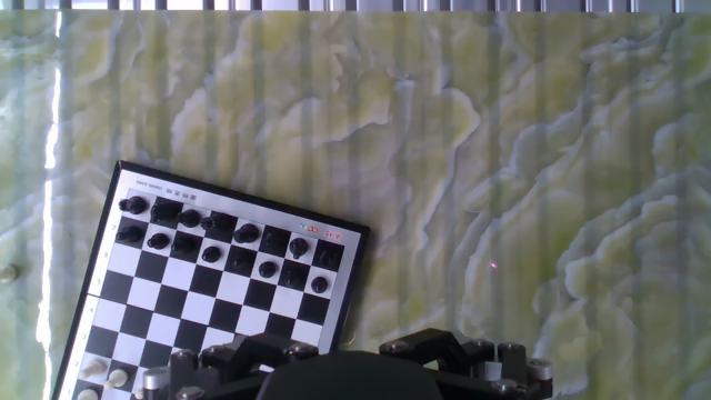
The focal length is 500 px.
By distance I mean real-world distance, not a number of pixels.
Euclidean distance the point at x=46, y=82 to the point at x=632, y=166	501 mm
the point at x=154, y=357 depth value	407 mm
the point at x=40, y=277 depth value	421 mm
